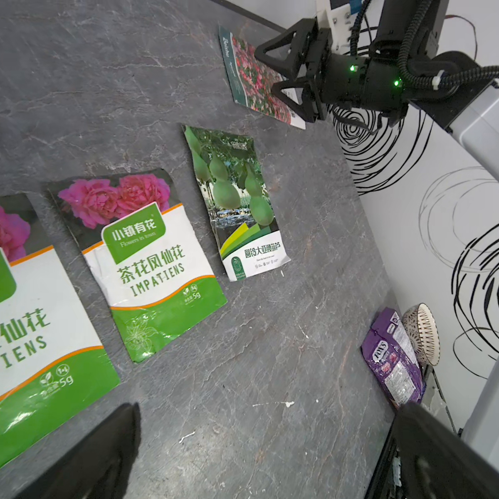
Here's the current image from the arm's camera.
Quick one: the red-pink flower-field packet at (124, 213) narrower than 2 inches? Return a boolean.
False
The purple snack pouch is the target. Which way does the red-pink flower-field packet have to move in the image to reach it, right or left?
right
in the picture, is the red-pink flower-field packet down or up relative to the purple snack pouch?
up
